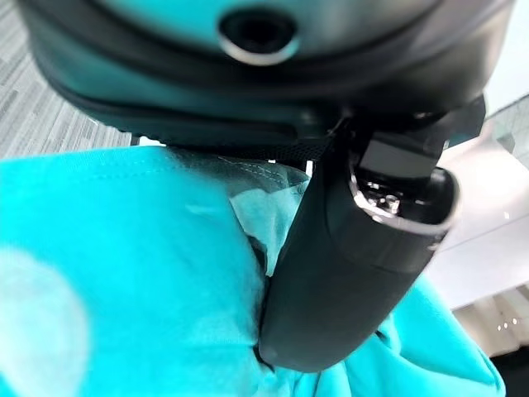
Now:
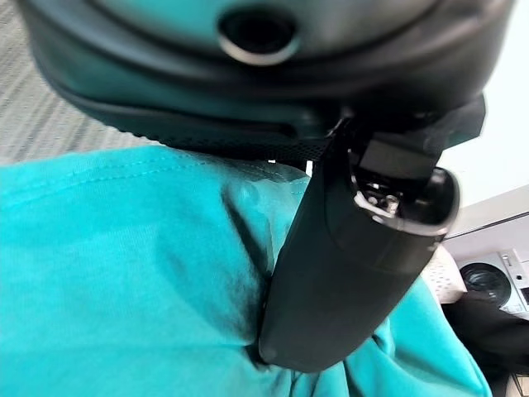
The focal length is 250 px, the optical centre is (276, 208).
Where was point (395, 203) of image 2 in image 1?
on the gripper
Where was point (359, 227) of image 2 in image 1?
on the gripper
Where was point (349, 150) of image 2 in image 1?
on the gripper
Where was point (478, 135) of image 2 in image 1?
on the gripper
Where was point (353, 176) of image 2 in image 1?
on the gripper
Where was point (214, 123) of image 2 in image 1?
on the gripper
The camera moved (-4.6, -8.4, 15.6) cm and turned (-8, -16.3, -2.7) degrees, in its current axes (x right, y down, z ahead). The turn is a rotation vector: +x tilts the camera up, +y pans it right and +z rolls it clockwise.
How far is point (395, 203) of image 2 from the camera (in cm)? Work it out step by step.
Match in image 1: it moves with the camera, so can't triangulate
Estimated depth ≈ 5.5 cm
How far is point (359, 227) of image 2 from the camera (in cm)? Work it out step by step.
Match in image 1: it moves with the camera, so can't triangulate
Estimated depth ≈ 5.4 cm
